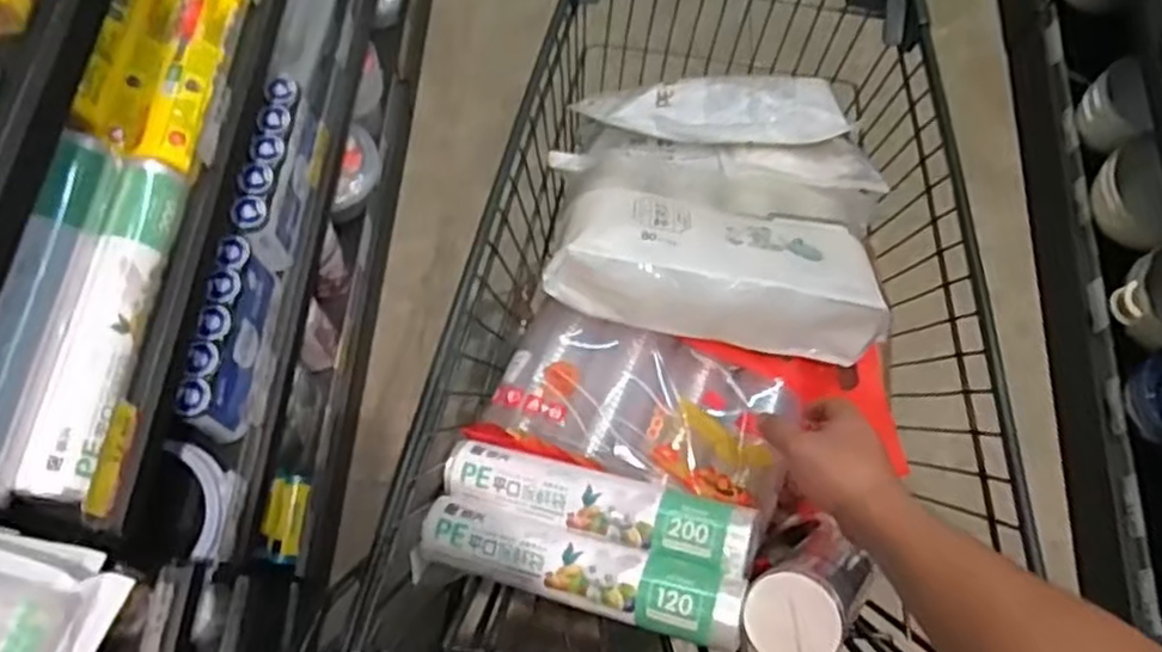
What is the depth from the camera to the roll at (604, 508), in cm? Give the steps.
Edge pixels: (447, 458), (756, 547)
Actual size across the view ≈ 25.7 cm
Size in the image = √((756 - 447)² + (547 - 458)²) = 322 px
Focal length ≈ 810 px
Distance = focal length × actual size / size in the image = 810 × 25.7 / 322 = 64.6 cm
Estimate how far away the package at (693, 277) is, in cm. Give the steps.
Edge pixels: (551, 255), (889, 312)
Actual size across the view ≈ 31.5 cm
Size in the image = √((889 - 551)² + (312 - 255)²) = 343 px
Distance = focal length × actual size / size in the image = 810 × 31.5 / 343 = 74.4 cm
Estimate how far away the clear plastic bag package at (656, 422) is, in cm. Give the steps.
Edge pixels: (496, 389), (781, 475)
Actual size across the view ≈ 26.0 cm
Size in the image = √((781 - 496)² + (475 - 389)²) = 298 px
Distance = focal length × actual size / size in the image = 810 × 26.0 / 298 = 70.7 cm
